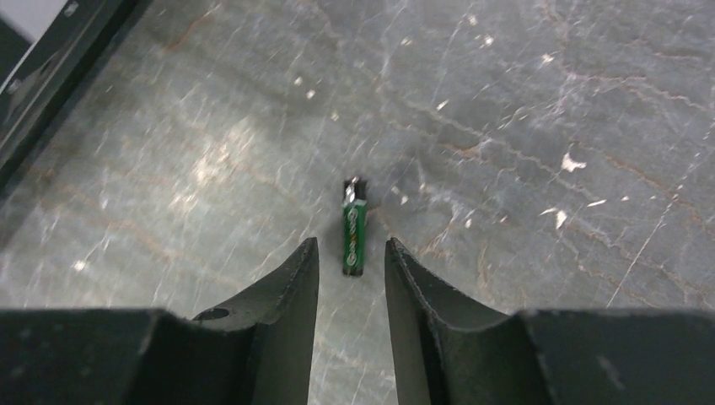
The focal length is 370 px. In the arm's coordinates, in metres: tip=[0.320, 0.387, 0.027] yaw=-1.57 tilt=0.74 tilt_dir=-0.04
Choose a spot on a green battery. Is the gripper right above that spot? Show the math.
Green battery: at (356, 185)
Where the gripper would land: (351, 238)
Gap right in the image ≈ 0.002 m
Gap up in the image ≈ 0.023 m
Image right, in the arm's axes = (cos(yaw), sin(yaw)) = (cos(-1.57), sin(-1.57)) = (0.001, -1.000)
Image up, in the arm's axes = (-sin(yaw), cos(yaw)) = (1.000, 0.001)
Move = gap right × image right + gap up × image up = 0.002 × (0.001, -1.000) + 0.023 × (1.000, 0.001) = (0.023, -0.002) m
New position = tip + move = (0.320, 0.387) + (0.023, -0.002) = (0.343, 0.385) m
Length of the move = √(0.023² + (-0.002)²) = 0.023 m
Lined up (within 0.02 m)? 0.023 ≥ 0.02, so no
